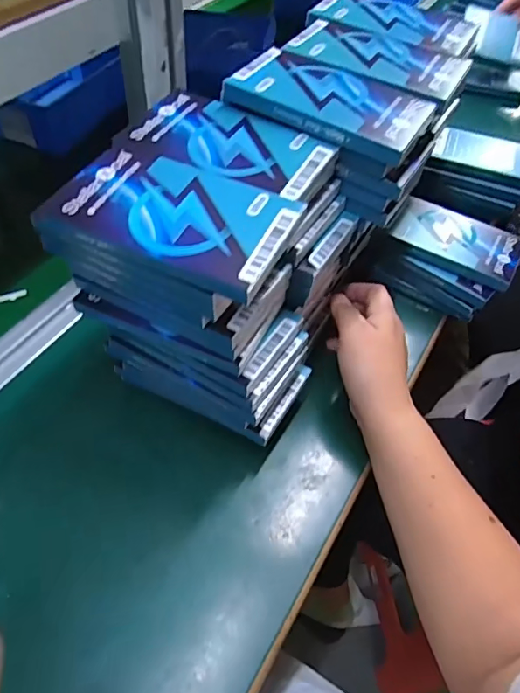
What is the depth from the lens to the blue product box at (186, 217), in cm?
29.5
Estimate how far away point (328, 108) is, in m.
0.34
